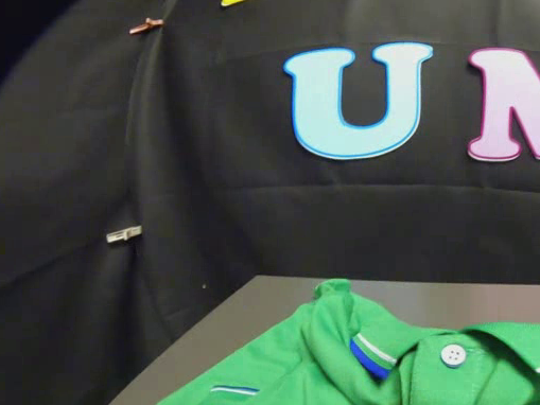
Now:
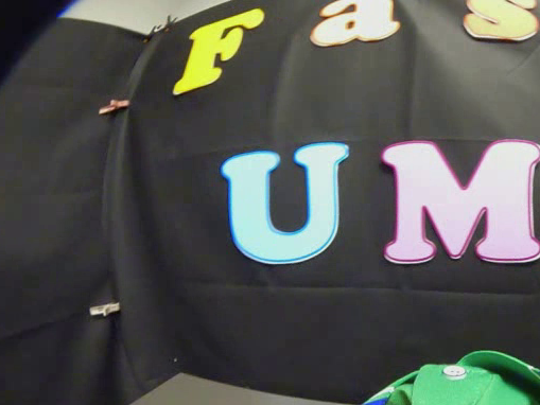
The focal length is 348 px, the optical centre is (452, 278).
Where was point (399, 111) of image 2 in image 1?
[486, 22]
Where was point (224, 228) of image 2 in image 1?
[284, 125]
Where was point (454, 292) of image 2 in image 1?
[535, 192]
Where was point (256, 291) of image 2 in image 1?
[317, 190]
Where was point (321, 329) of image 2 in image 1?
[392, 231]
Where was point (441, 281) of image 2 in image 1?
[523, 181]
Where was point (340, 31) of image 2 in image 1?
out of view
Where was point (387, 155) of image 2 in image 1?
[475, 58]
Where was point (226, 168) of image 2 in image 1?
[290, 64]
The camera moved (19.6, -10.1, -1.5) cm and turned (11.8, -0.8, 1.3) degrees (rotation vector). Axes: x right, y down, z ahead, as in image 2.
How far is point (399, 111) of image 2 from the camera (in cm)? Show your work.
Same point in image 1: (486, 22)
Lens distortion: too large to triangulate
Estimated depth ≈ 70.4 cm
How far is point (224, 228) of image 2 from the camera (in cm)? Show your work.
Same point in image 1: (284, 125)
Lens distortion: too large to triangulate
Estimated depth ≈ 73.8 cm
